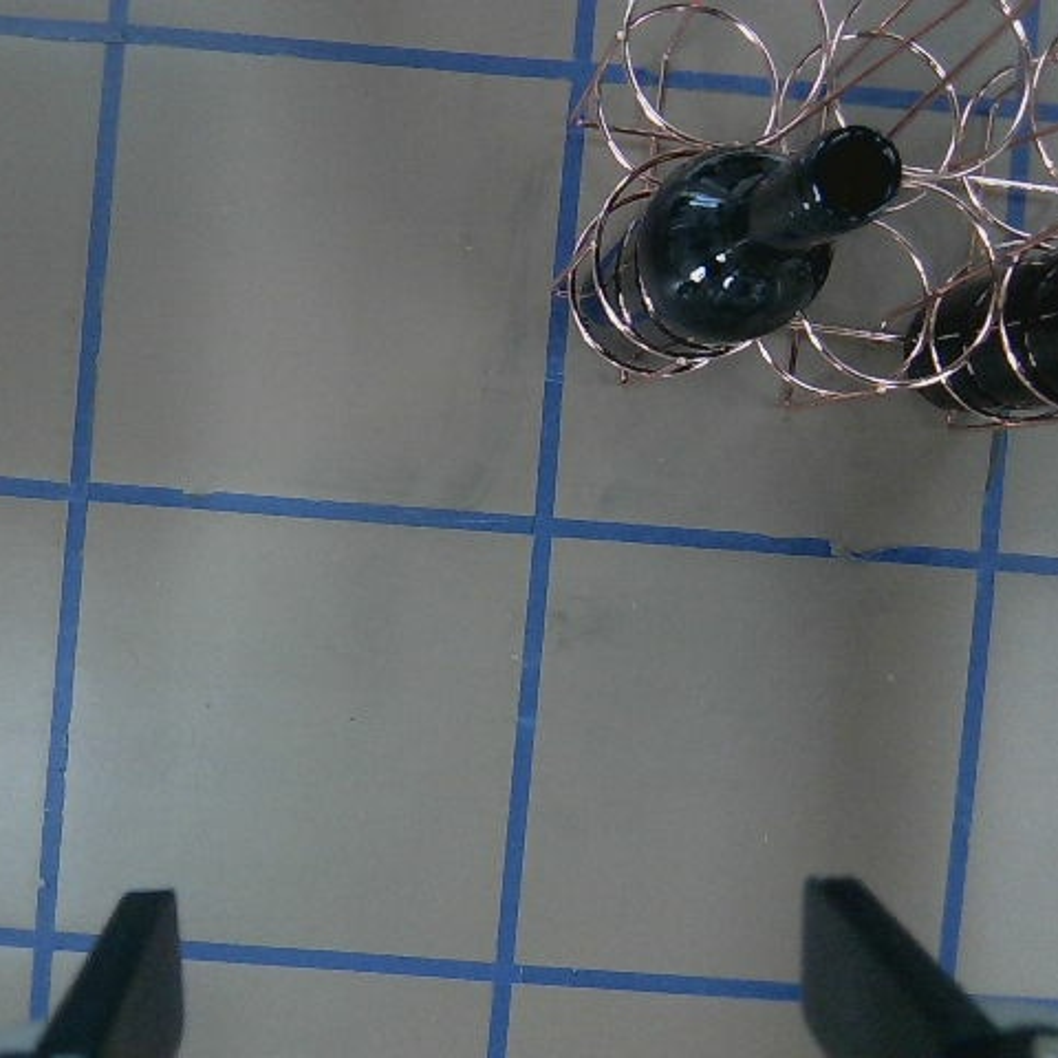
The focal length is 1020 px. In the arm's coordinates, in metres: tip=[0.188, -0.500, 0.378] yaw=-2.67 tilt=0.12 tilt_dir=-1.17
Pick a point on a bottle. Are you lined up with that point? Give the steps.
Bottle: at (1056, 292)
Spot straight below the gripper: (429, 660)
Error right in the image ≈ 0.249 m
Error up in the image ≈ 0.154 m
Image right, in the arm's axes = (cos(yaw), sin(yaw)) = (cos(-2.67), sin(-2.67)) = (-0.891, -0.454)
Image up, in the arm's axes = (-sin(yaw), cos(yaw)) = (0.454, -0.891)
Move = error right × image right + error up × image up = 0.249 × (-0.891, -0.454) + 0.154 × (0.454, -0.891) = (-0.152, -0.250) m
Target = tip + move = (0.188, -0.500) + (-0.152, -0.250) = (0.036, -0.750) m
Distance to move = √((-0.152)² + (-0.250)²) = 0.293 m
Lined up (within 0.02 m)? 0.293 ≥ 0.02, so no
